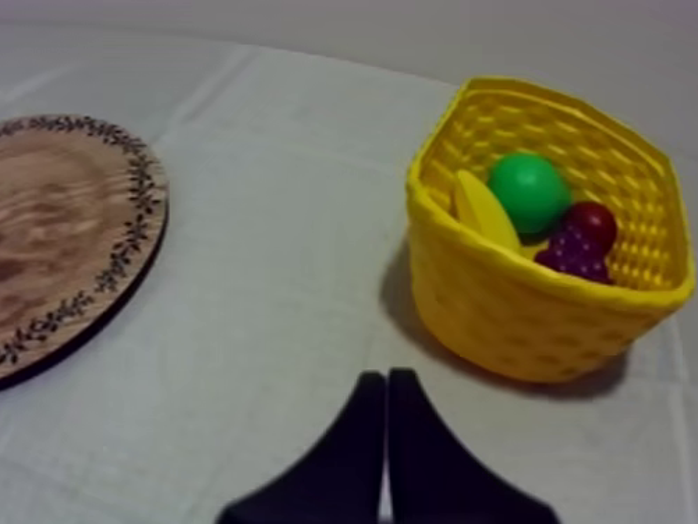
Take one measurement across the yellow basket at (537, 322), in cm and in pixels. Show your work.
Physical span ≈ 16.2 cm
Opposite edges: (412, 163), (666, 315)
Span in pixels = sqrt((666 - 412)^2 + (315 - 163)^2) = 296 px
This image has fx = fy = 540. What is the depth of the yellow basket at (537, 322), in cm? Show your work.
Depth = focal length * physical span / span in pixels = 540 * 16.2 / 296 = 29.6 cm
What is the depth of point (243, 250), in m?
0.371
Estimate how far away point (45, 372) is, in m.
0.267
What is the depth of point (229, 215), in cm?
39.4
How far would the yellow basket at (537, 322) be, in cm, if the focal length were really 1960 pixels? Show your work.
Depth = focal length * physical span / span in pixels = 1960 * 16.2 / 296 = 107.3 cm
